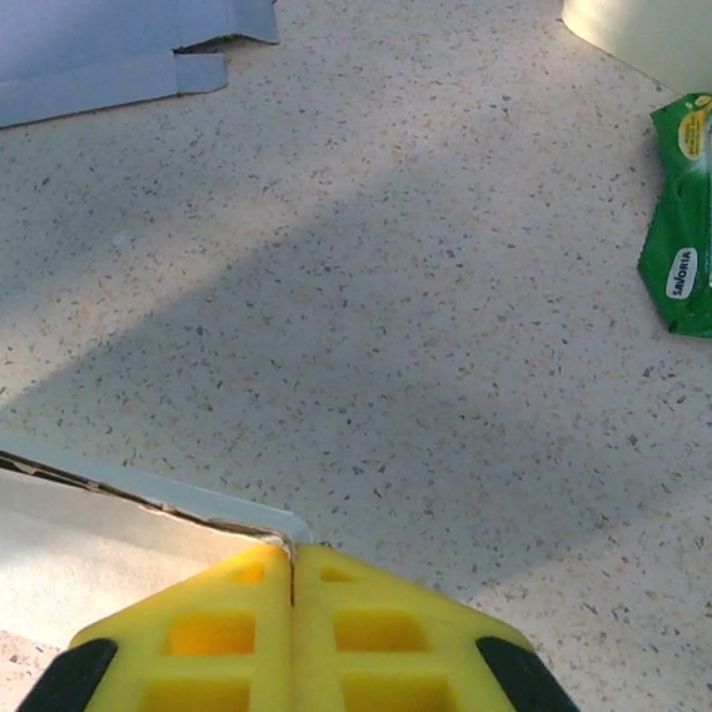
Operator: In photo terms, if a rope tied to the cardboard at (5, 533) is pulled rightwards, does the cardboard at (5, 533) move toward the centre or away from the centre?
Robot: toward the centre
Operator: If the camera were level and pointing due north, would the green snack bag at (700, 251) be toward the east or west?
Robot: east
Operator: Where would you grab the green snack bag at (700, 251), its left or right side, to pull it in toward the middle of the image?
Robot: left
